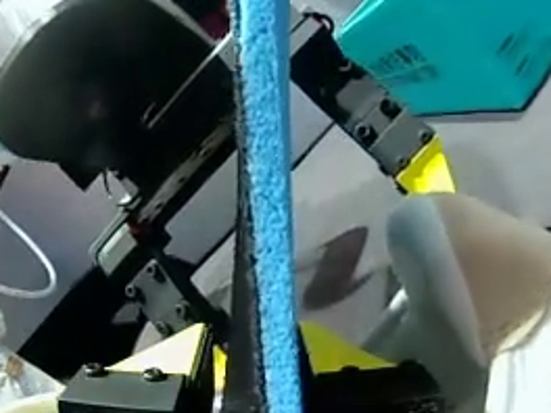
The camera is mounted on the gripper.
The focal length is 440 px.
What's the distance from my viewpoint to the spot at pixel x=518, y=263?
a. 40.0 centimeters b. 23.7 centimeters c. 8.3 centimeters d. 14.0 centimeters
c. 8.3 centimeters
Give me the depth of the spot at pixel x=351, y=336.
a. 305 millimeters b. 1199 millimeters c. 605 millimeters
a. 305 millimeters
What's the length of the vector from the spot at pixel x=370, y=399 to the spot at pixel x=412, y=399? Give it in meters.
0.008 meters.
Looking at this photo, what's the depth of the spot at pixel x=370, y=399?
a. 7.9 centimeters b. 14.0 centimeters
a. 7.9 centimeters
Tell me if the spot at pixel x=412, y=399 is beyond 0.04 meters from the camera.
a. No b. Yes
b. Yes
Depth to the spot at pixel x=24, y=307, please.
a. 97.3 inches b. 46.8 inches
a. 97.3 inches
